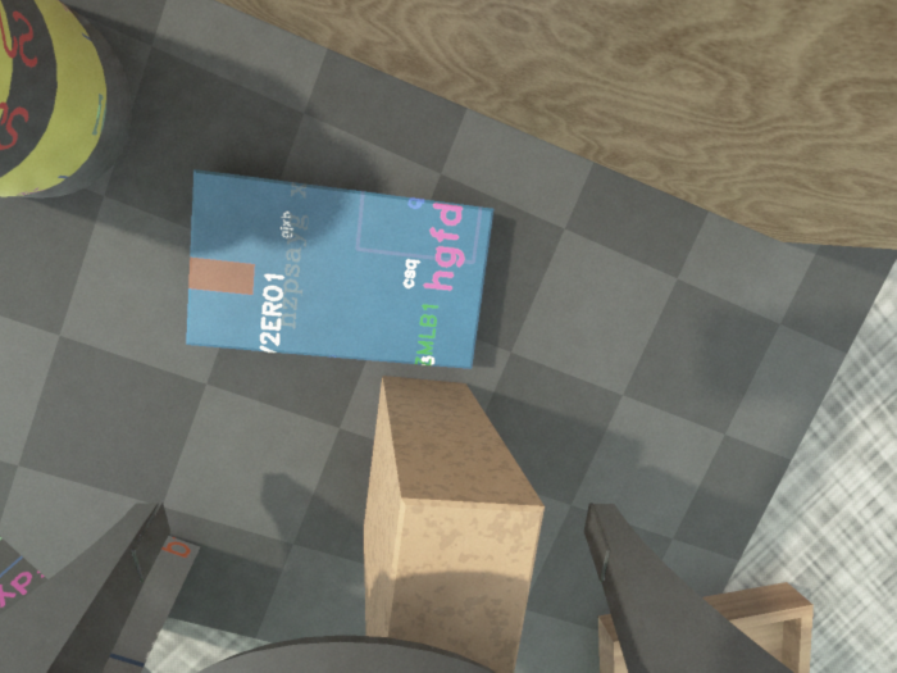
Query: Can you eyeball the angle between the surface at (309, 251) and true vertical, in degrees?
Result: 90°
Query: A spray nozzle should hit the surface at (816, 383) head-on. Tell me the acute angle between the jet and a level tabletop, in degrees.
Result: 90°
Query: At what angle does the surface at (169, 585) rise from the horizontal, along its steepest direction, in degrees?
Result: 90°
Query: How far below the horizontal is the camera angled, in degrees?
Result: 75°
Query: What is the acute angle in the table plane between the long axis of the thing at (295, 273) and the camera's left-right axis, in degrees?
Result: 7°
